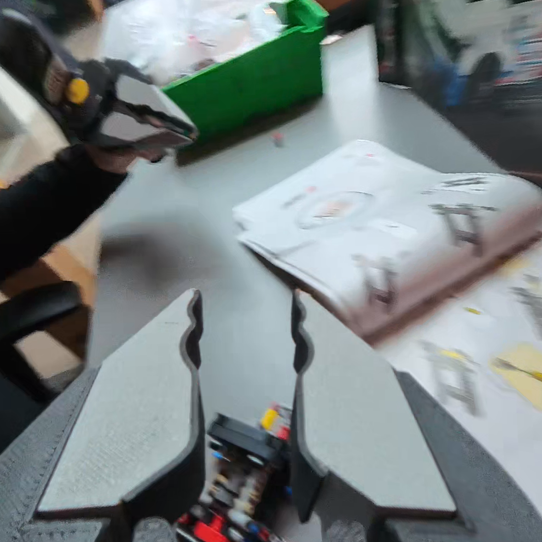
(1) Check whether point column 401, row 457 lies at a greater depth than point column 96, row 223.
Solution: No
(2) What's the depth to point column 376, row 489? In centimeters, please. Digits only.
Solution: 6.2
(3) Tell me how far into the scene point column 370, row 248 sits, measured from the camera. In centimeters, please. Digits only.
Solution: 32.5
(4) How far from the camera would you say point column 410, row 91 is? In centimeters, please. Digits only.
Solution: 58.5
